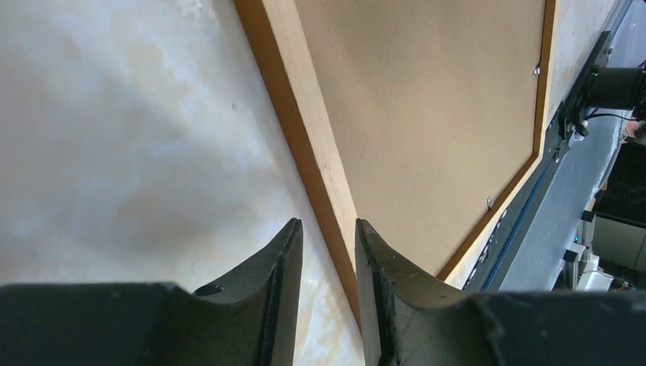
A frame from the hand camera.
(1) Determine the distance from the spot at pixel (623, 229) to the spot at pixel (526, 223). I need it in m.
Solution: 4.437 meters
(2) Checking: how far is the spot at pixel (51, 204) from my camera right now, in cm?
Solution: 10.9 centimeters
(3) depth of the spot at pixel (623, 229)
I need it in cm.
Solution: 369.7 centimeters
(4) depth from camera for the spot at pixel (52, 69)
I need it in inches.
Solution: 4.0 inches
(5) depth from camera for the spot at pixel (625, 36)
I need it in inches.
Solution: 25.0 inches
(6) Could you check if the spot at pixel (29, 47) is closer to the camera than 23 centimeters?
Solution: Yes
